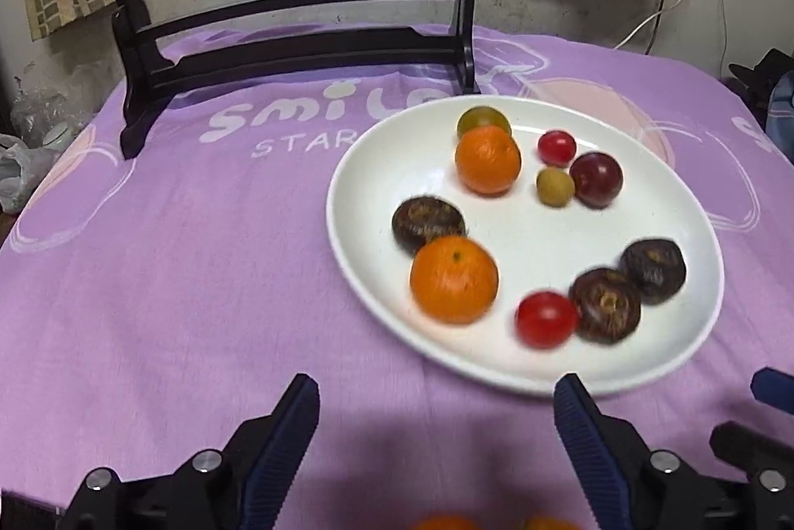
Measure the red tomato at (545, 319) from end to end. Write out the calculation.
Actual size ≈ 3.0 cm
Edges: (532, 348), (559, 292)
Size in the image = sqrt((559 - 532)^2 + (348 - 292)^2) = 62 px
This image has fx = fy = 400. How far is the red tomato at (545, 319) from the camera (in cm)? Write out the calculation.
Distance from the camera = focal length * actual size / size in the image = 400 * 3.0 / 62 = 19.4 cm
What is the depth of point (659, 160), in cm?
27.3
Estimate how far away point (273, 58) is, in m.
0.33
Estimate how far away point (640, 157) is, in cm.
28.3
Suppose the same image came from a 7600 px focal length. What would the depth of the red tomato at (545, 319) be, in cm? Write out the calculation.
Distance from the camera = focal length * actual size / size in the image = 7600 * 3.0 / 62 = 367.7 cm
